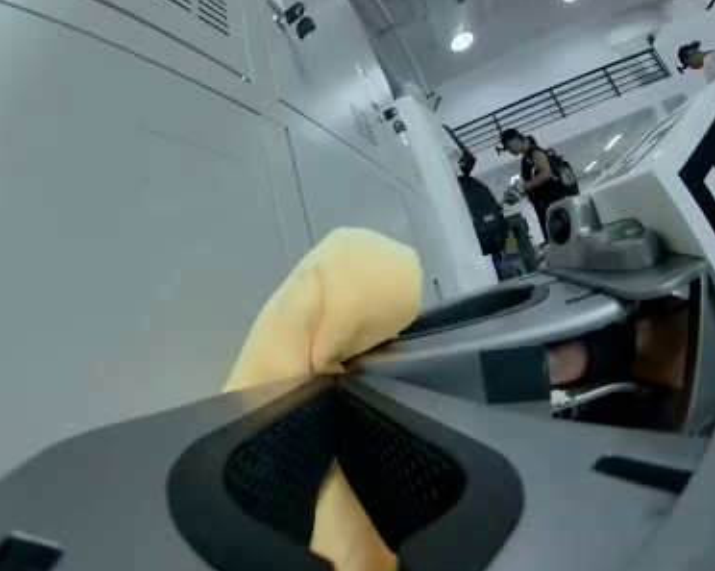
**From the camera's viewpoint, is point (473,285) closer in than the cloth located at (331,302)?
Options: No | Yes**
No

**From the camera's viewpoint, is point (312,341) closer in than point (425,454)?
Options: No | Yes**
No

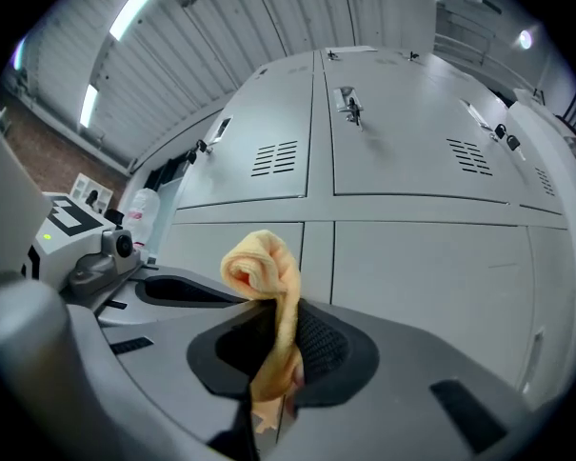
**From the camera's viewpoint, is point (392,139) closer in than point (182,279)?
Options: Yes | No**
No

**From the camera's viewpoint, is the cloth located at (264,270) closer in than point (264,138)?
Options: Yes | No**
Yes

